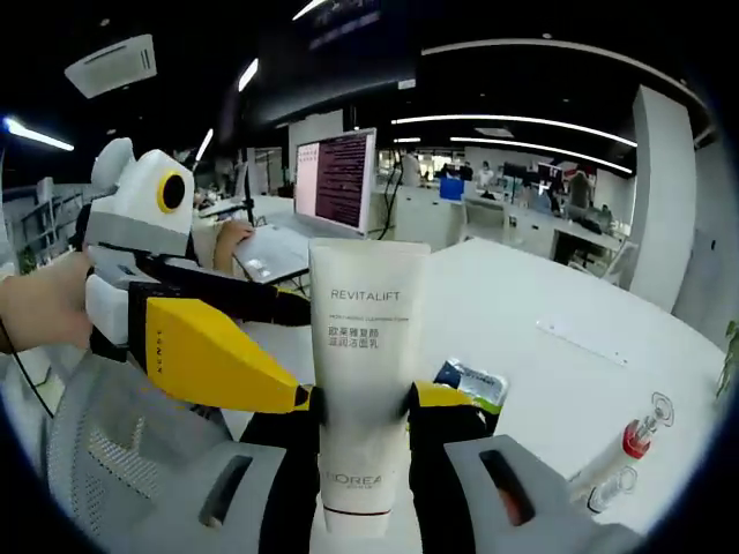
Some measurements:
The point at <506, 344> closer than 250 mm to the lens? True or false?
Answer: false
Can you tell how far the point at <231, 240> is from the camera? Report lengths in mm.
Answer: 536 mm
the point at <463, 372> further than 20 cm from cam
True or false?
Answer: true
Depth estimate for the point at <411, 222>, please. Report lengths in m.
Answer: 2.928 m
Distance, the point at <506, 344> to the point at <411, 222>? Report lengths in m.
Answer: 2.670 m
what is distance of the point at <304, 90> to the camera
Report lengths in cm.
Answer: 43.7 cm
